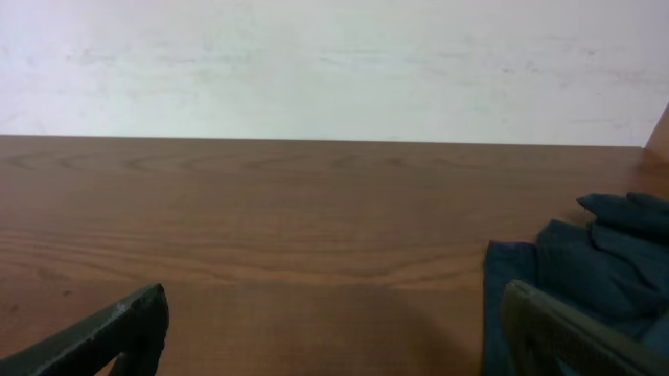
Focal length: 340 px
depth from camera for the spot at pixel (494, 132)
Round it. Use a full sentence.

Relative to the camera, the spot at pixel (494, 132) sits at a depth of 0.60 m.

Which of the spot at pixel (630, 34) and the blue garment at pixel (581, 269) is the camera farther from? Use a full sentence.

As for the spot at pixel (630, 34) and the blue garment at pixel (581, 269), the farther away is the spot at pixel (630, 34).

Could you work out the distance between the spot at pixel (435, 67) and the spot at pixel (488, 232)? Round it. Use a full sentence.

The real-world distance between the spot at pixel (435, 67) and the spot at pixel (488, 232) is approximately 0.29 m.

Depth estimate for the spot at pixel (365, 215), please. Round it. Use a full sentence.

The spot at pixel (365, 215) appears at a camera distance of 0.42 m.

